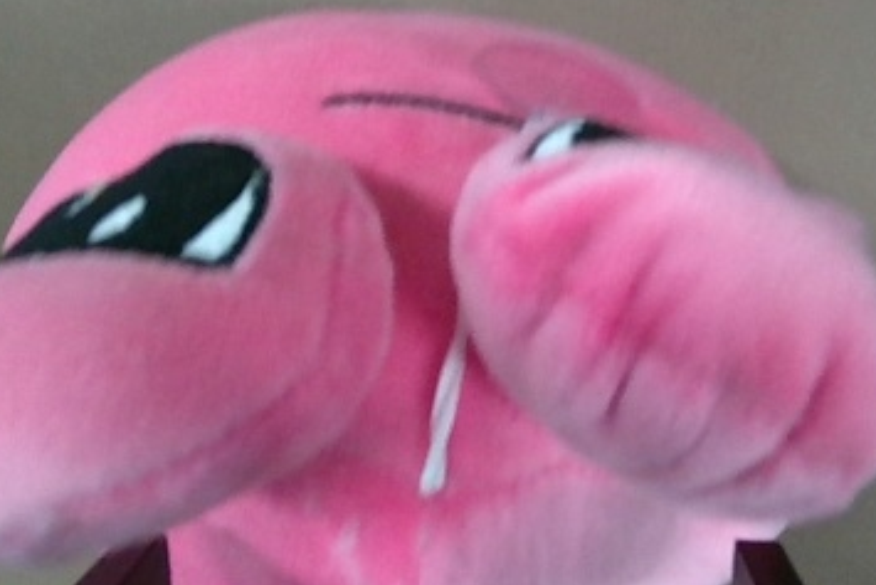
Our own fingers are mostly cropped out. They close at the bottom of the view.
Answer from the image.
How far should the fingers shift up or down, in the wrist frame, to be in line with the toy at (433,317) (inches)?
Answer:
up by 1.9 inches
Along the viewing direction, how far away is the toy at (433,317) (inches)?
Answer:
5.2 inches
